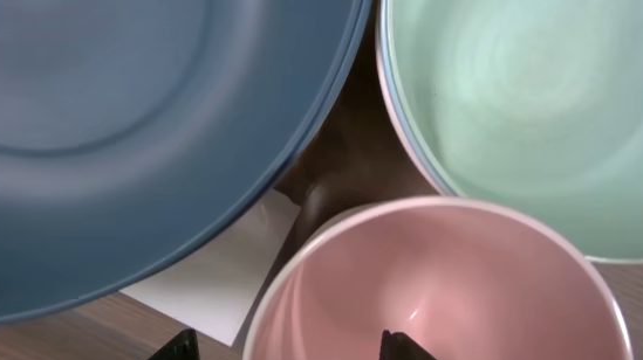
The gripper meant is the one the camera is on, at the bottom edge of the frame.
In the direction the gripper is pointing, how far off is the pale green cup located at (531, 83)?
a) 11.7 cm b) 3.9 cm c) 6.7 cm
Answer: c) 6.7 cm
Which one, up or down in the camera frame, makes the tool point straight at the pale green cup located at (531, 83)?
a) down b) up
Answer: b) up
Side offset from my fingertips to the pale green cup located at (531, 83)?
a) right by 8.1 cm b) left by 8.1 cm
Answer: a) right by 8.1 cm
